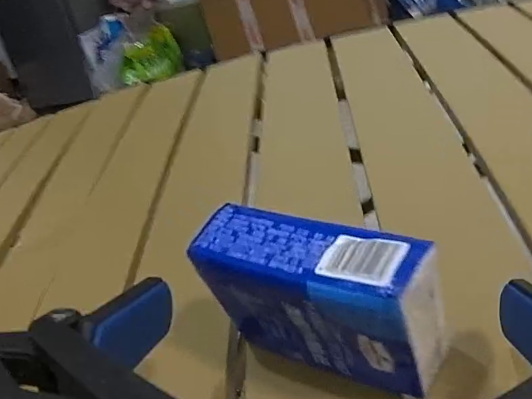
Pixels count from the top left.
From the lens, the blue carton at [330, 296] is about 126 mm away.
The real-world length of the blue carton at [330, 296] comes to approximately 75 mm.
